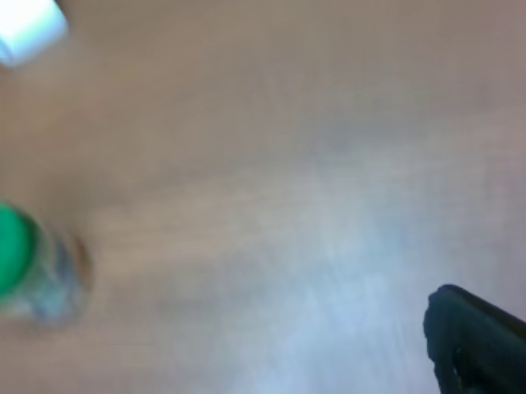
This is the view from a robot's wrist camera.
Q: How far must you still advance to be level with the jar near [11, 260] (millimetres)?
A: That'd be 174 millimeters.
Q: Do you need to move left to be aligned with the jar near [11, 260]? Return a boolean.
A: True
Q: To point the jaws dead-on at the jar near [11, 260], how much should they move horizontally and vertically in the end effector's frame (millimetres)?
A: The gripper should go 122 millimeters to the left and 133 millimeters down.
